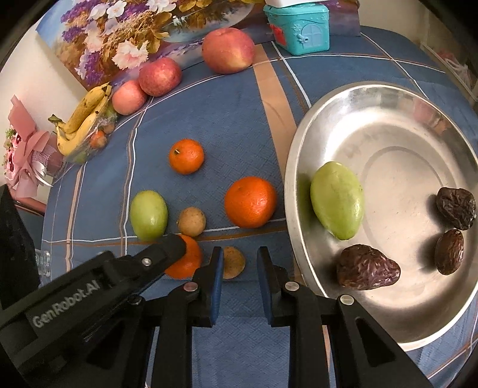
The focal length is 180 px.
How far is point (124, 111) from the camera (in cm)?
26.6
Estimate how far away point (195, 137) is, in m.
0.196
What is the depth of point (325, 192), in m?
0.109
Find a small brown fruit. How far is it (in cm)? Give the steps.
Location: (234, 262)
Opposite edges: (234, 246), (234, 278)
Span in the image = 278 - 246 = 32 px
Actual span ~ 2.5 cm
Depth = focal length * actual span / span in the image = 180 * 2.5 / 32 = 14.1 cm
